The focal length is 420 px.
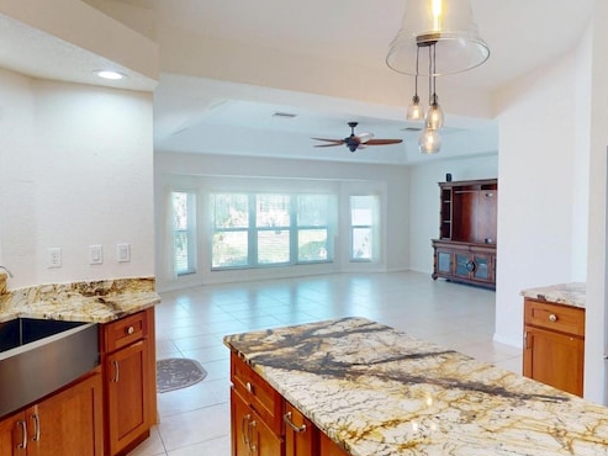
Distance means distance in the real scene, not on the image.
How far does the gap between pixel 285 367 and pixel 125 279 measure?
187 centimetres

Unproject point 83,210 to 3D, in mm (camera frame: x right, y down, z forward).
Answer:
(-1447, -119, 2850)

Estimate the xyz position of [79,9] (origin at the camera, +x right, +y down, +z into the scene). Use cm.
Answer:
(-113, -111, 218)

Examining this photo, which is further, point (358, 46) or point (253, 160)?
point (253, 160)

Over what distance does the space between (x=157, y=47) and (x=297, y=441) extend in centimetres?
248

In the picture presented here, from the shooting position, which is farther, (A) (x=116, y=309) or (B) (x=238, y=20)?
(B) (x=238, y=20)

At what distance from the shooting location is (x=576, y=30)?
3.27m

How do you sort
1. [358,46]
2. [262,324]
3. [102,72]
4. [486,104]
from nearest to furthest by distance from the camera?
[102,72]
[358,46]
[486,104]
[262,324]

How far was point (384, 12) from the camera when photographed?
295cm

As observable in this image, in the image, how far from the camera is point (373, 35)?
126 inches

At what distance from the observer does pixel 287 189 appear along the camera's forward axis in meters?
9.16

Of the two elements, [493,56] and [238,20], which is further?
[493,56]

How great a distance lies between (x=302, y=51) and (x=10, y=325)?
8.94 ft

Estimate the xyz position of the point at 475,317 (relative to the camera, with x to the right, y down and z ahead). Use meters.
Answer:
(2.36, 1.23, 5.63)

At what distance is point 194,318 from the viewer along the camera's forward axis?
5.73m

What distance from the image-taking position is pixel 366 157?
8.62 meters

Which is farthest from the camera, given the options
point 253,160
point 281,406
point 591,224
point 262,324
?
point 253,160

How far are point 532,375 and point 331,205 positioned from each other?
280 inches

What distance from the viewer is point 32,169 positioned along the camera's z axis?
8.95 ft

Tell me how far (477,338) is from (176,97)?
4.05 metres

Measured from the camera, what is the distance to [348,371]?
148 cm

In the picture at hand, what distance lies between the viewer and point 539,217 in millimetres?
4010

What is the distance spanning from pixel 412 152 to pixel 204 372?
21.2ft
